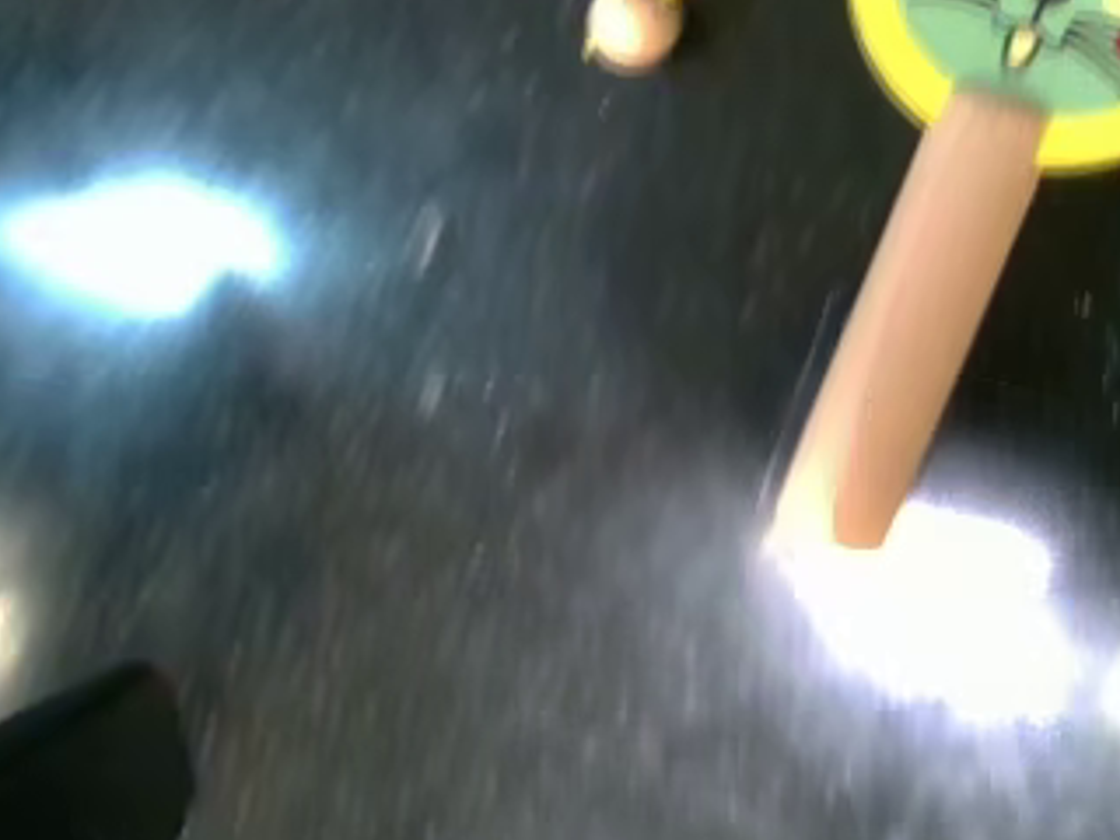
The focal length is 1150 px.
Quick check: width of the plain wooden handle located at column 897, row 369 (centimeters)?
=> around 1.4 cm
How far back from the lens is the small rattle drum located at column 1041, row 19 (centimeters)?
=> around 13.1 cm
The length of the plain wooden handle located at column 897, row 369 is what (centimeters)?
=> around 5.7 cm
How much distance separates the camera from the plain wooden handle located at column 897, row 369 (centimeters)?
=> around 13.8 cm
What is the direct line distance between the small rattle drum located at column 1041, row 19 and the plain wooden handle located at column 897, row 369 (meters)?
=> around 0.044 m
